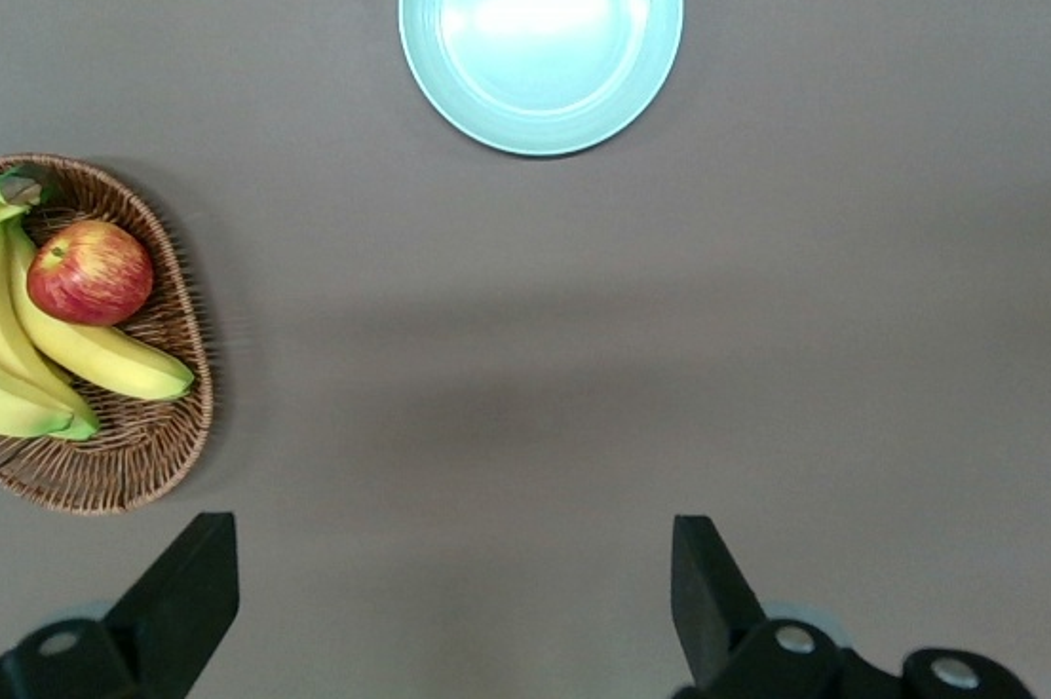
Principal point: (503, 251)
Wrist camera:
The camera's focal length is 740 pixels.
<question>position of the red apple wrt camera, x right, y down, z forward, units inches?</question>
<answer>(-11.0, 0.6, 19.5)</answer>
